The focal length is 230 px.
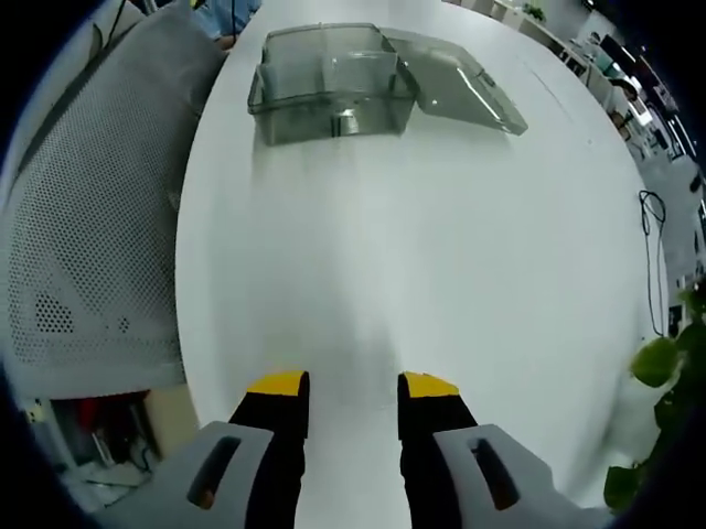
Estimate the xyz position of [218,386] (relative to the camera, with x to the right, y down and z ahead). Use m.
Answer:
(-0.090, 0.079, 0.124)

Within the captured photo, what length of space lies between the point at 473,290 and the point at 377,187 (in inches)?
3.79

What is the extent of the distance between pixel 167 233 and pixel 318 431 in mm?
190

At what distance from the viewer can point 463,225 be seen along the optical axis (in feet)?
0.496

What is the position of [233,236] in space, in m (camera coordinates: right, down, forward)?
(-0.082, -0.023, 0.144)

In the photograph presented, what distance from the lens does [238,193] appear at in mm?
150

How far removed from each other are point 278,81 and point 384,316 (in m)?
0.250

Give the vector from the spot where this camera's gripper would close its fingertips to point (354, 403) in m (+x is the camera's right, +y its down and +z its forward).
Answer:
(-0.003, 0.021, 0.001)

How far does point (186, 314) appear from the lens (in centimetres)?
13.2

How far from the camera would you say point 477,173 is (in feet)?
0.531

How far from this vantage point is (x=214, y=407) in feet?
0.394

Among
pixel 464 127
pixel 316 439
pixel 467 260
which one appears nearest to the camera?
pixel 316 439

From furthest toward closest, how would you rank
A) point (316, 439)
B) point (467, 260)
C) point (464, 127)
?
point (464, 127) → point (467, 260) → point (316, 439)

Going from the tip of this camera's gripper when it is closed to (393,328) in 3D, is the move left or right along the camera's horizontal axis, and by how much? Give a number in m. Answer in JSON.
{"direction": "right", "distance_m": 0.020}

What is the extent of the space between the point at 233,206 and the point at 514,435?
0.944 feet

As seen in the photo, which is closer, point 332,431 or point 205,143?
point 332,431

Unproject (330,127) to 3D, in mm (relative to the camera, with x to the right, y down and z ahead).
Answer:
(-17, -104, 147)

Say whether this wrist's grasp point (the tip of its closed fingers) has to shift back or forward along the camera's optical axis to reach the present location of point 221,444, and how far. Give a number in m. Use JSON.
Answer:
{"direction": "back", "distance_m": 0.078}

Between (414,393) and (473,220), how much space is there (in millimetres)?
128

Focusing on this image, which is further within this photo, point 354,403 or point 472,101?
point 472,101

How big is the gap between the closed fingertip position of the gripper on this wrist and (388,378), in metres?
0.019

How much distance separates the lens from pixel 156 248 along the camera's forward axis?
5.38 inches

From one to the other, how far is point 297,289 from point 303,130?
0.113 meters

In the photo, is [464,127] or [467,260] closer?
[467,260]

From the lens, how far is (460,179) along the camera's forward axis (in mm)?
159

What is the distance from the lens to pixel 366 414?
0.410ft

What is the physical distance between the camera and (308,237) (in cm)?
14.5
